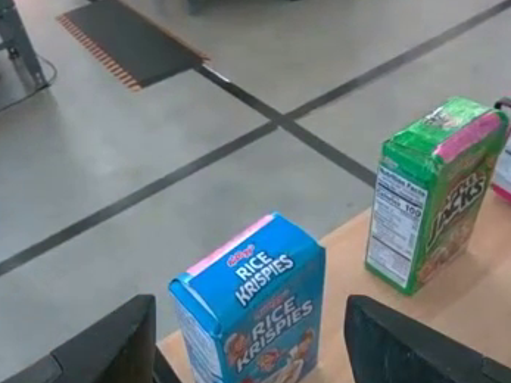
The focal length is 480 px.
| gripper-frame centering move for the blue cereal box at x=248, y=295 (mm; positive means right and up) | (6, -47) |
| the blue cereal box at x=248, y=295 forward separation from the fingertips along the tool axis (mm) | 104 |
